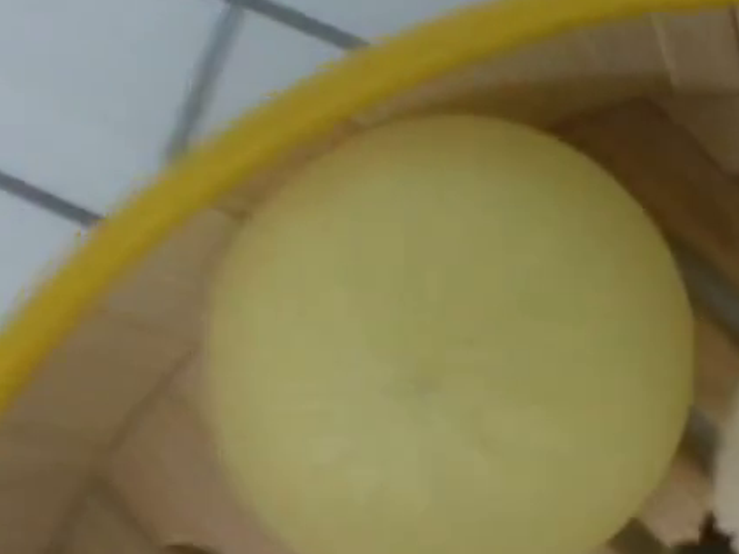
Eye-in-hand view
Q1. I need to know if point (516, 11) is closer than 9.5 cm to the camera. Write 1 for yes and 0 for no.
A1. 0

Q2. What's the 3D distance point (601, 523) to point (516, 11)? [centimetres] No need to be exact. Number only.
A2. 6

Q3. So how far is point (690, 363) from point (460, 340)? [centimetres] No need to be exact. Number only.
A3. 3

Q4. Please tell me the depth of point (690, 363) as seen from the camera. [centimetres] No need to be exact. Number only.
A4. 19

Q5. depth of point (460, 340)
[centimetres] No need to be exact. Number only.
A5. 18

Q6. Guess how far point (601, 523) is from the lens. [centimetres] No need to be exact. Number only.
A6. 19

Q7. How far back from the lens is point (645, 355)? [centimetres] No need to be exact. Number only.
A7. 19

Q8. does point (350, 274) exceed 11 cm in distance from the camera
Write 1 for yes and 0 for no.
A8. 1

